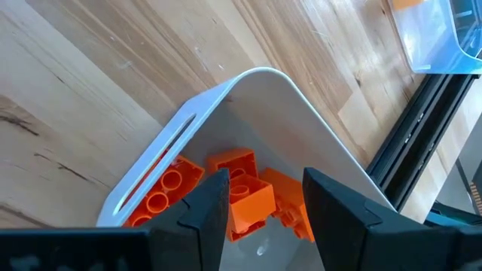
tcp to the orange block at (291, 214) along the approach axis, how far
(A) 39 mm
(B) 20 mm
(A) 39 mm
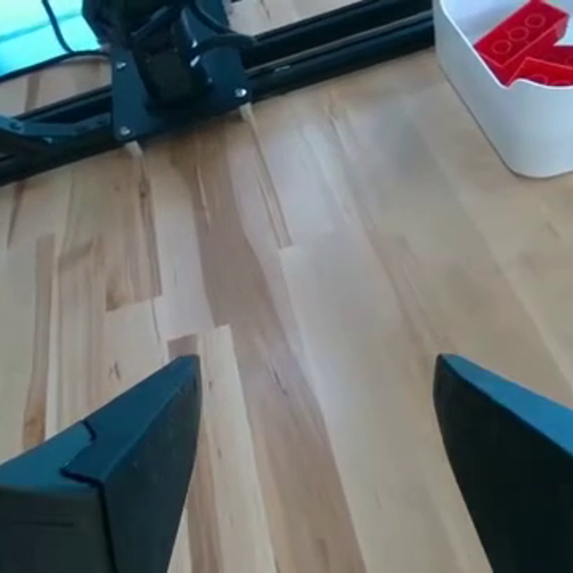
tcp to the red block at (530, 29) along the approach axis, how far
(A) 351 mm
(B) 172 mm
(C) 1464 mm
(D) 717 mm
(A) 351 mm
